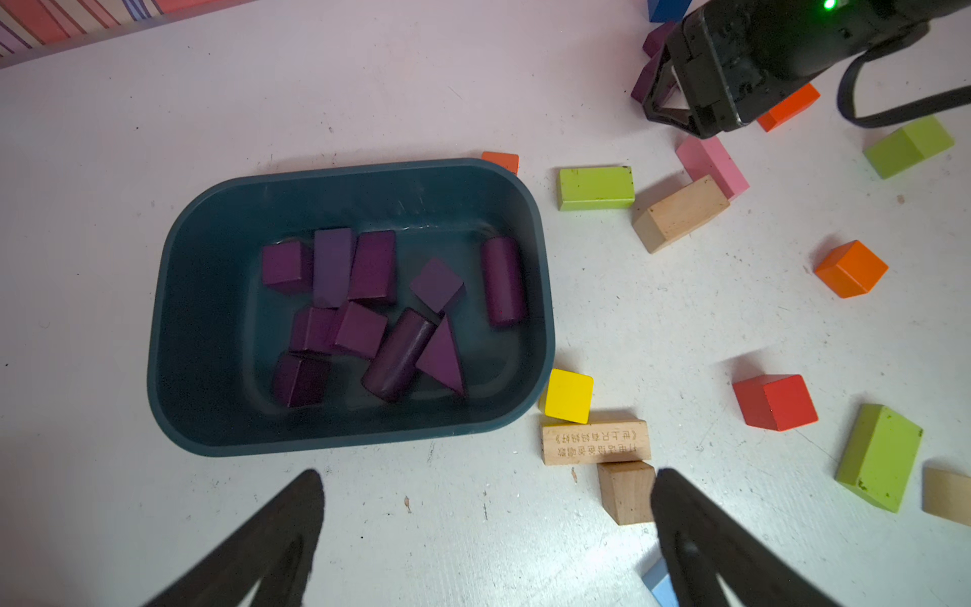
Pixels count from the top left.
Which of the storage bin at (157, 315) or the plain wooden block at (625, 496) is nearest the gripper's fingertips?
The plain wooden block
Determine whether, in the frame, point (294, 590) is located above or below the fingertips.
Below
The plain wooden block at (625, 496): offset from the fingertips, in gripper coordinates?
Right: 9 cm; down: 12 cm; forward: 8 cm
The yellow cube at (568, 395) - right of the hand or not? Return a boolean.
True
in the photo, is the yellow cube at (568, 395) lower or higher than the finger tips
Higher
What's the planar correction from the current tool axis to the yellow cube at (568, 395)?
Right: 5 cm; down: 7 cm
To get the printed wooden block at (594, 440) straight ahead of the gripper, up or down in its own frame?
Down
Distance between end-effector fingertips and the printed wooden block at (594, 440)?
About 17 cm
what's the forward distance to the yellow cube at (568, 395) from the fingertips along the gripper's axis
About 11 cm
